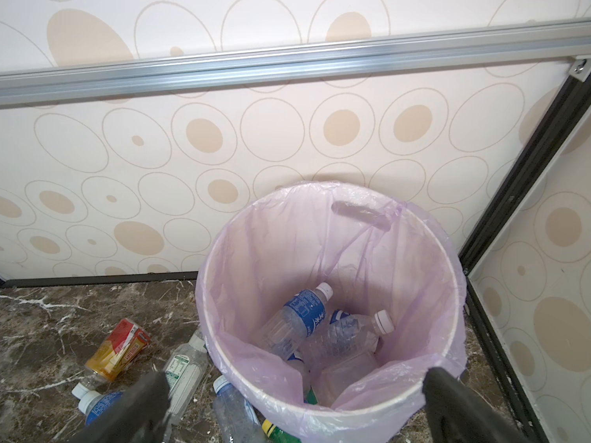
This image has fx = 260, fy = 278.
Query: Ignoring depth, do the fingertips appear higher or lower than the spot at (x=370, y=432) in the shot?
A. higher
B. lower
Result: A.
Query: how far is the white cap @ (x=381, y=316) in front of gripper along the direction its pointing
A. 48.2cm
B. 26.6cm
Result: B.
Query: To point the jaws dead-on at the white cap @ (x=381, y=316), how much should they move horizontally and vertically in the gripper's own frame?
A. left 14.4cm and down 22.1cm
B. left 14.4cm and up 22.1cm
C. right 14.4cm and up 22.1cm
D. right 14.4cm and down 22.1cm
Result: D.
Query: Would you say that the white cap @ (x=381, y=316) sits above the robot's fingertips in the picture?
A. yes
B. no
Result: A.
